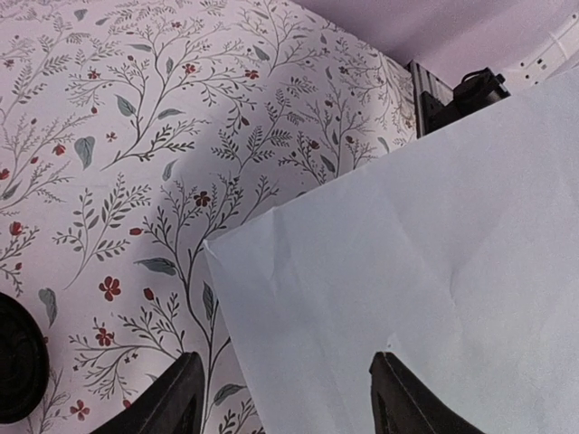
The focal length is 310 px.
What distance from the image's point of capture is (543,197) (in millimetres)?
106

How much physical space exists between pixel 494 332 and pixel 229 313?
167 mm

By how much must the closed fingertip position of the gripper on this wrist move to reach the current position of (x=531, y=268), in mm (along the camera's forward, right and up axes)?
(13, 109, 27)

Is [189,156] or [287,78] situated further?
[287,78]

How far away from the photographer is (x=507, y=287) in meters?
0.11

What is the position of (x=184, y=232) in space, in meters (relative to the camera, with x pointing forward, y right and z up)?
(0.234, -0.081, -0.016)

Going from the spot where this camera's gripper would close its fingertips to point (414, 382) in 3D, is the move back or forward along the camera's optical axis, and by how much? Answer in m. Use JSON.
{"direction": "back", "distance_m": 0.024}

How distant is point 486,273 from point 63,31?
0.46 metres

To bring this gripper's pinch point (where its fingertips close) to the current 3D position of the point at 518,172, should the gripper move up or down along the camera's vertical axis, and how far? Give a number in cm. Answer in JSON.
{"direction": "up", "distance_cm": 7.1}

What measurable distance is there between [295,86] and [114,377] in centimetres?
35.7

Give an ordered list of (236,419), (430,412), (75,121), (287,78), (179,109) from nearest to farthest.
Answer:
(430,412) < (236,419) < (75,121) < (179,109) < (287,78)

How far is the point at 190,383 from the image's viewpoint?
0.08 metres

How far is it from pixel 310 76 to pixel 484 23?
0.43 metres

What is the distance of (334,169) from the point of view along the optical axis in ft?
1.08

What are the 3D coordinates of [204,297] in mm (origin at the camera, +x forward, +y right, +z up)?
(220, -62, -63)

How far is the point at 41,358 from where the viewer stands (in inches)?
5.44

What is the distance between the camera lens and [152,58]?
29.2 cm

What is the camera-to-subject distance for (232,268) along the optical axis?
0.21 meters

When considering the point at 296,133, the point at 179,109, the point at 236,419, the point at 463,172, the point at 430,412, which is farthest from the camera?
the point at 296,133

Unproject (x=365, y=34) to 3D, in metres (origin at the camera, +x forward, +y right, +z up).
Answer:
(0.550, 0.161, 0.367)

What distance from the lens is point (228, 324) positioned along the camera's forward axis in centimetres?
20.8

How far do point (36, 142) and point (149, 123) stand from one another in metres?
0.11

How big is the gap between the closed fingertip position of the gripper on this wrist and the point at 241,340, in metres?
0.12

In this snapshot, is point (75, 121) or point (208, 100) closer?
point (75, 121)

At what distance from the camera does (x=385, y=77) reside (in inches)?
18.78

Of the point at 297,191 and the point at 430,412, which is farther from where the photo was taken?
the point at 297,191
